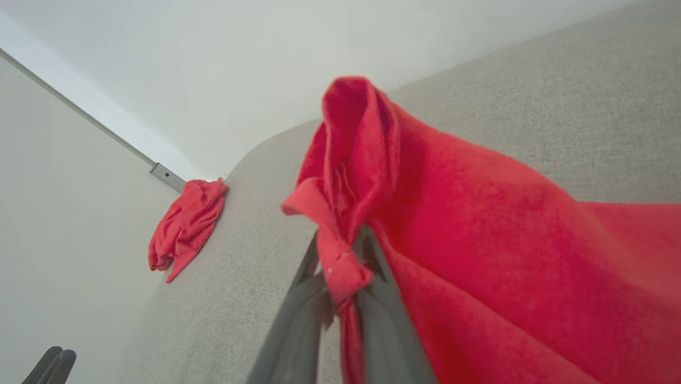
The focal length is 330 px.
Input: Distance of the spot at x=676, y=215 relative to the crumpled cloth near x=191, y=221 in cm? Number only.
Output: 50.9
Input: Compare the crumpled cloth near x=191, y=221 with the spot at x=450, y=94: which one is closer to the camera?
Output: spot at x=450, y=94
Input: What depth would a depth sensor at the camera report for the spot at x=676, y=215 in cm? Number only.
Output: 13.9
Input: Estimate the distance from the camera to the spot at x=153, y=163. Give it in cm. Number only.
Output: 108.9
Input: How far from the camera would you say the spot at x=280, y=16 is in cm? Number only.
Output: 58.9
Input: Depth reading at the spot at x=49, y=12 in cm? Number only.
Output: 82.5
Input: Estimate depth: the spot at x=101, y=43. Give it in cm. Number only.
Output: 84.3
Input: Tell me the distance from the camera to the spot at x=552, y=52. Give it in cm. Number only.
Output: 27.8
